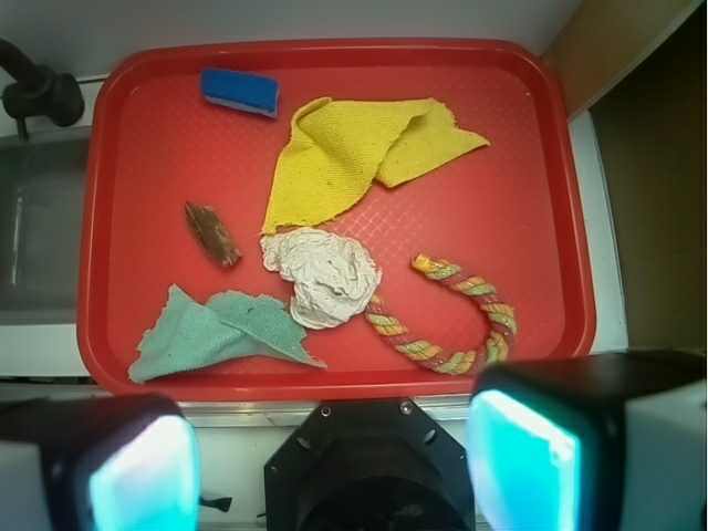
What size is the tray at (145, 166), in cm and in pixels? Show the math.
Physical size ≈ 40.6 cm
Edges: (83, 225), (579, 214)
Size in pixels = √((579 − 83)² + (225 − 214)²) = 496 px
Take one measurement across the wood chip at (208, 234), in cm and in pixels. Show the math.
Physical size ≈ 2.4 cm
Edges: (197, 241), (224, 225)
Size in pixels = √((224 − 197)² + (241 − 225)²) = 31 px
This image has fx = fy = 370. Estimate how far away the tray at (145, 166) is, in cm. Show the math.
Depth = focal length × physical size / size in pixels = 370 × 40.6 / 496 = 30.3 cm
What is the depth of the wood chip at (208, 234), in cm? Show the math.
Depth = focal length × physical size / size in pixels = 370 × 2.4 / 31 = 28.6 cm
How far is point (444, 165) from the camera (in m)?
0.305
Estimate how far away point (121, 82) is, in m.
0.302
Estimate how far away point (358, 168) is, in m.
0.280
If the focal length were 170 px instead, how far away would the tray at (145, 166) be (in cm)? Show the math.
Depth = focal length × physical size / size in pixels = 170 × 40.6 / 496 = 13.9 cm
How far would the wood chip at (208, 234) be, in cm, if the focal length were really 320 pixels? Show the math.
Depth = focal length × physical size / size in pixels = 320 × 2.4 / 31 = 24.8 cm
